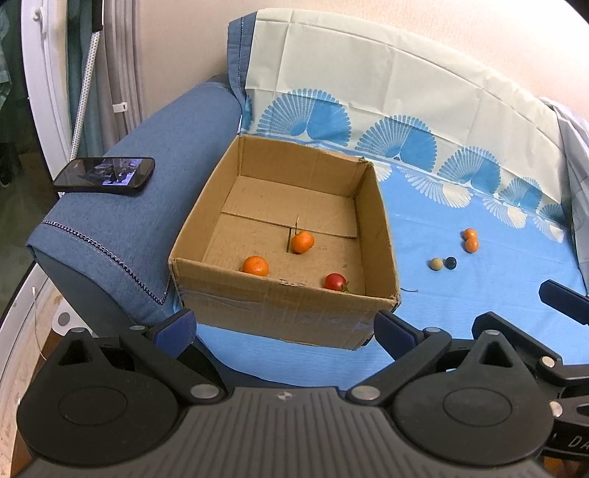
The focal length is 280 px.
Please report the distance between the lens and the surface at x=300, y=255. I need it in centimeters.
46 cm
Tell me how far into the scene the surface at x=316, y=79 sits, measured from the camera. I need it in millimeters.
651 mm
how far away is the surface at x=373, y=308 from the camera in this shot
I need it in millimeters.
307 mm
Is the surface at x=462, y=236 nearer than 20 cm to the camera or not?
no
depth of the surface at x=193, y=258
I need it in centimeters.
37 cm
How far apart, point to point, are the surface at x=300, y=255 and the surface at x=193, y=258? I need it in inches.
7 in
